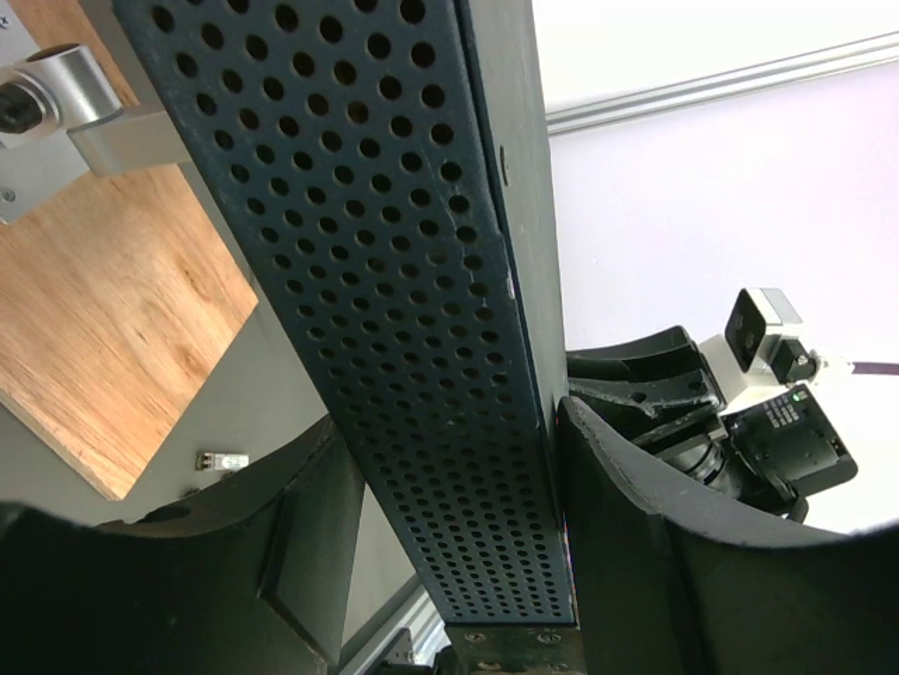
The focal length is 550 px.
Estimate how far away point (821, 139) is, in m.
0.814
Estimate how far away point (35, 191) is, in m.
0.325
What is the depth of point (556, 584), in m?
0.149
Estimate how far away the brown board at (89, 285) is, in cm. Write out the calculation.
Real size ≈ 16.6 cm
Opposite edges: (18, 220), (200, 386)
Size in pixels = √((200 − 18)² + (386 − 220)²) = 246 px
Depth = focal length × real size / size in pixels = 550 × 16.6 / 246 = 37.1 cm
